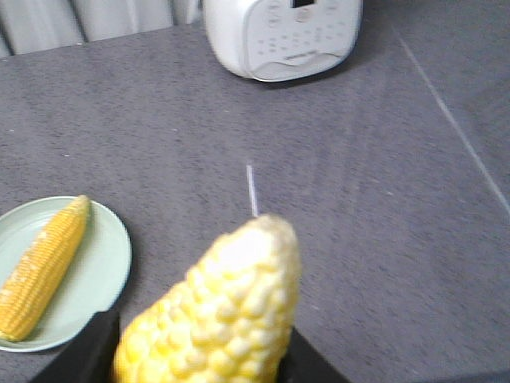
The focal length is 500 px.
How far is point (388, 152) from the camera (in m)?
0.60
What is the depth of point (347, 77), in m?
0.69
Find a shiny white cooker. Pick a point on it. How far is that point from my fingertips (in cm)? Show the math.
Where the fingertips would meet: at (188, 347), depth: about 12.0 cm
Shiny white cooker: at (285, 34), depth: about 64.1 cm
Forward = object depth - fingertip depth = 64.1 - 12.0 = 52.1 cm
Right of the fingertips: about 12.5 cm
Down from the fingertips: about -27.4 cm
Straight-line distance = sqrt(forward^2 + right^2 + down^2) = sqrt(52.1^2 + 12.5^2 + (-27.4)^2) = 60.2 cm
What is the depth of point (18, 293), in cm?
50.0
